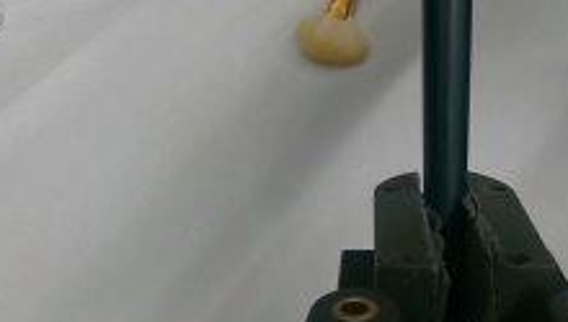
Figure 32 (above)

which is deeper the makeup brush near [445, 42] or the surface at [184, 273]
Farther: the surface at [184, 273]

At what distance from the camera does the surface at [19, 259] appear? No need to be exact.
0.20 meters from the camera.

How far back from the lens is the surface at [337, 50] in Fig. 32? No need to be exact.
The surface at [337, 50] in Fig. 32 sits about 0.22 meters away.

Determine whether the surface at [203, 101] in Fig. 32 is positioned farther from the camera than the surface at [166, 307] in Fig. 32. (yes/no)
yes

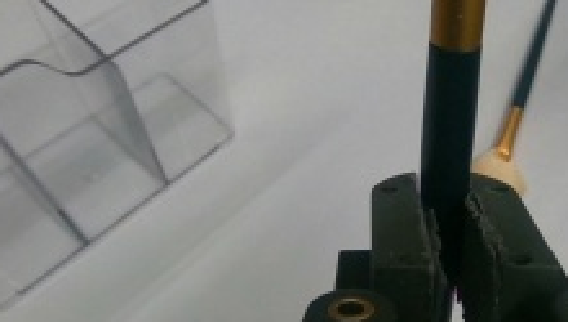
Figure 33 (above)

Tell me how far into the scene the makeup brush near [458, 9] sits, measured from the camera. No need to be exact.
The depth is 0.08 meters.

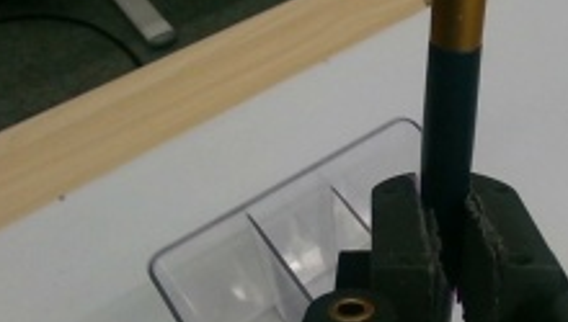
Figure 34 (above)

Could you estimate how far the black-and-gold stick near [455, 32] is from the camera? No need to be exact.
About 0.08 meters.

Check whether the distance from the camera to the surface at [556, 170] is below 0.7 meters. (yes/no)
yes

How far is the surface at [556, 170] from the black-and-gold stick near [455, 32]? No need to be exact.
I'd say 0.30 meters.

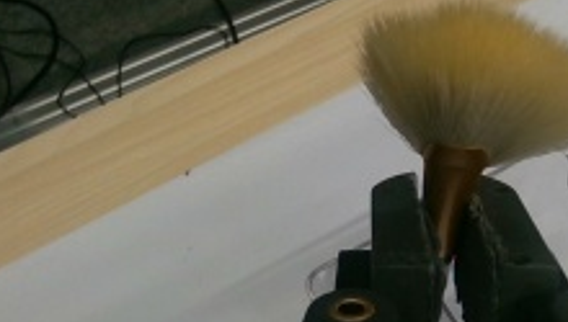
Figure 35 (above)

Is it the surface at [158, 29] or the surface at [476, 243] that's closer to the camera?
It looks like the surface at [476, 243] is nearer.

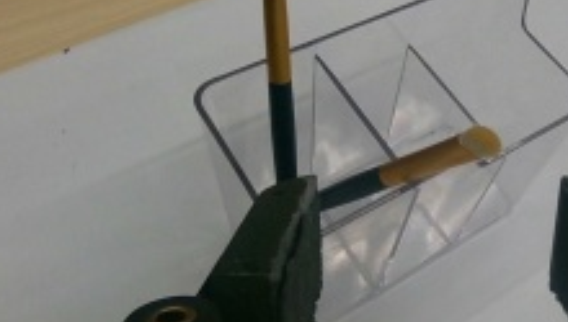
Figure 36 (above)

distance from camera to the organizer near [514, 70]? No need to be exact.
Estimated at 0.22 meters.

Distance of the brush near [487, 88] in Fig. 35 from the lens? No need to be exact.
Around 0.09 meters.

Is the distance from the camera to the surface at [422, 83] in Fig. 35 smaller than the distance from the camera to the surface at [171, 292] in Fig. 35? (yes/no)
yes

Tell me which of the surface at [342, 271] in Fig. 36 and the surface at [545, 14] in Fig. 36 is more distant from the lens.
I'd go with the surface at [545, 14] in Fig. 36.

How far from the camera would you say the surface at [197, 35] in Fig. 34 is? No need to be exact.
Looks like 1.46 meters.

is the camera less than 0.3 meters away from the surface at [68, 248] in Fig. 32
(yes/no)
yes

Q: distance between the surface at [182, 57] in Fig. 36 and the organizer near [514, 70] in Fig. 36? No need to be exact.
0.18 meters

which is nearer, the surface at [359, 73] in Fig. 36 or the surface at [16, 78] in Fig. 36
The surface at [359, 73] in Fig. 36, I think.

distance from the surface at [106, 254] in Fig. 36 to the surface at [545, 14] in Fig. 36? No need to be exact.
Around 0.28 meters.

